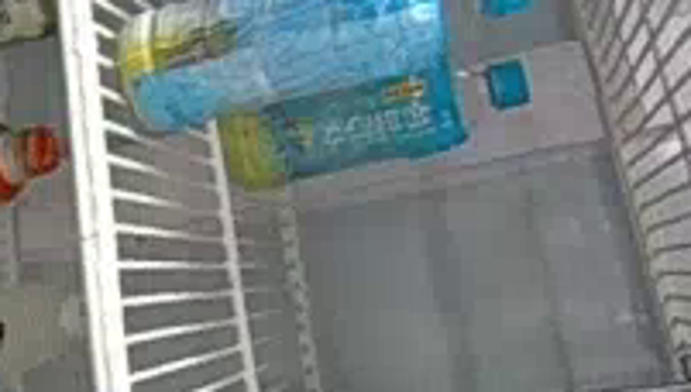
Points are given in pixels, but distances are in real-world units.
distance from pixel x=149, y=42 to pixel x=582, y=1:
39 cm
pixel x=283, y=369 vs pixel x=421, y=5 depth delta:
26 cm
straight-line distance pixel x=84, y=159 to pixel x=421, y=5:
17 cm
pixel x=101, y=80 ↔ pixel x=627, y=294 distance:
44 cm
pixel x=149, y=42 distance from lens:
36 cm
